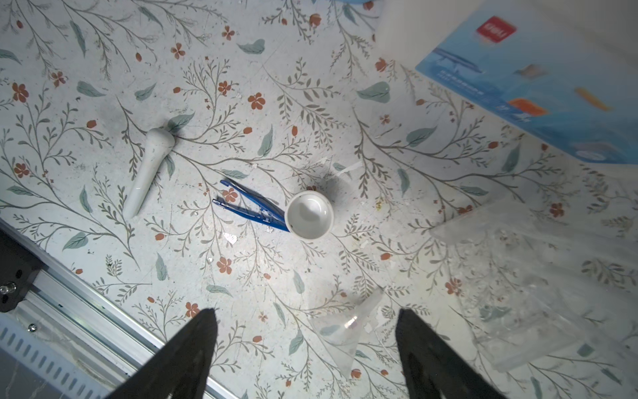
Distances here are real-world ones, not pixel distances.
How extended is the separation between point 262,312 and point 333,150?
0.185 metres

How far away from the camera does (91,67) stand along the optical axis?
0.766 feet

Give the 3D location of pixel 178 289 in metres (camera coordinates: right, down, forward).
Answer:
(-0.146, 0.100, 0.253)

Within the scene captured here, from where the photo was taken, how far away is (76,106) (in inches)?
9.36

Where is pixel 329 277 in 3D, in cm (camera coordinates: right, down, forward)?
(2.5, 8.5, 24.6)

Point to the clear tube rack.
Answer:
(517, 276)

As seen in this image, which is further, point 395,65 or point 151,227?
point 151,227

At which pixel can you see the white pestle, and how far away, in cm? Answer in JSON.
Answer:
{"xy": [148, 169], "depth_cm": 22.6}

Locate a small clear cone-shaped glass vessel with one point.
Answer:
(345, 328)

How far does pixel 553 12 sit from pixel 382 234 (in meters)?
0.183

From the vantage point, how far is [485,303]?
24.0 centimetres

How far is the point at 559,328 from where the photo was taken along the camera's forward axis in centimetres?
24.1

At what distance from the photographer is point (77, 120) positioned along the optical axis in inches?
9.41

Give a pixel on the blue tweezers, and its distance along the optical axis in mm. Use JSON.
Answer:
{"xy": [268, 222], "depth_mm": 235}

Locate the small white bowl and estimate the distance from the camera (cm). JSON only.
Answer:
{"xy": [309, 215], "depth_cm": 23.6}

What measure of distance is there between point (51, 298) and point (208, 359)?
0.324 meters

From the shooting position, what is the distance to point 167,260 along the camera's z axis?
0.250 metres

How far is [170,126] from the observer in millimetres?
237

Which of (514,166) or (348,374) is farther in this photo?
(348,374)

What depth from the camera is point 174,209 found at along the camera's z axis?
0.803 ft

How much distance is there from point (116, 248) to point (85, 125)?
0.423ft

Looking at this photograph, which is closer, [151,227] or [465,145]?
[465,145]
